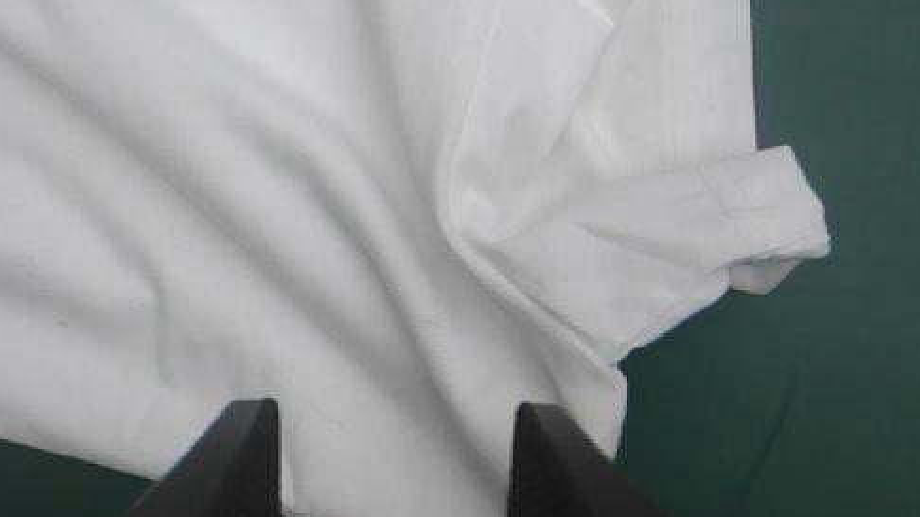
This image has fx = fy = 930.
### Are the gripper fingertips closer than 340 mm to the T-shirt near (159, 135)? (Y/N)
Y

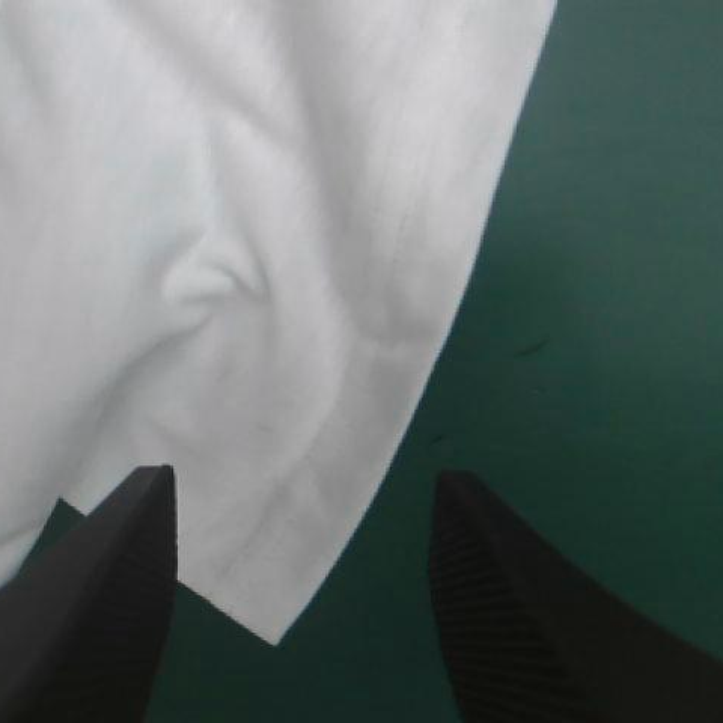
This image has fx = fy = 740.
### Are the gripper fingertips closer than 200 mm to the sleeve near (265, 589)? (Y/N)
Y

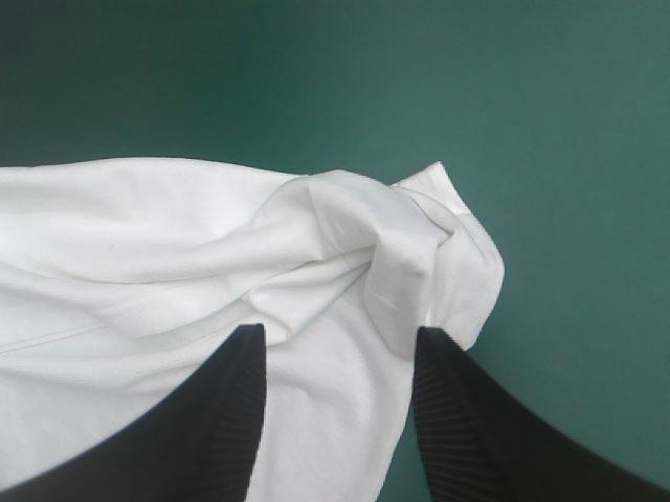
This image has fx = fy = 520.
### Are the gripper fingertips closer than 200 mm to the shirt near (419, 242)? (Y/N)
Y

